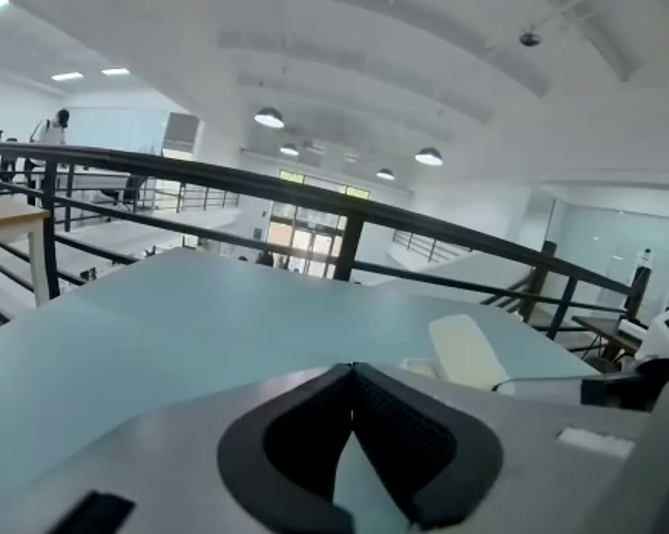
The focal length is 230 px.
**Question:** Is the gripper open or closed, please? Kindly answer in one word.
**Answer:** Closed

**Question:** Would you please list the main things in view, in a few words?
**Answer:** Gripper, pale blue tabletop, cream-coloured block, metal barrier, hanging lamps, glass doors

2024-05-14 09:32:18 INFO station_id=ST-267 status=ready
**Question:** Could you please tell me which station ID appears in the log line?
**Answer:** The station ID in the log line is ST-267.

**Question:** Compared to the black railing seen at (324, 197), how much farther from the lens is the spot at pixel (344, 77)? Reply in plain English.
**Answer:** It's 3.02 m farther away.

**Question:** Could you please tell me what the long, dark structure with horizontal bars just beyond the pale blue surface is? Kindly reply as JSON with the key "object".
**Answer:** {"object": "railing"}

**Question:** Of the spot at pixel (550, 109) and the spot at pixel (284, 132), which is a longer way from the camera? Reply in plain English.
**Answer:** Farther: the spot at pixel (284, 132)

